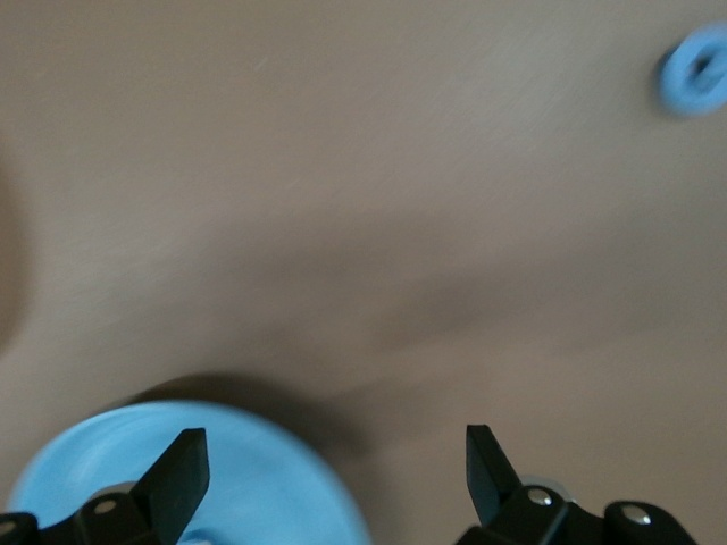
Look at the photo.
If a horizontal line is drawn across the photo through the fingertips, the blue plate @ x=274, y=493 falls below it.
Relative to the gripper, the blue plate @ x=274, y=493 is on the left.
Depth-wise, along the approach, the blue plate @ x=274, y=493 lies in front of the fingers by 72 millimetres.
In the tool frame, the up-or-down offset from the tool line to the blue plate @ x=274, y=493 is 71 millimetres down.
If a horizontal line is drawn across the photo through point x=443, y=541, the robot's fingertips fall above it.
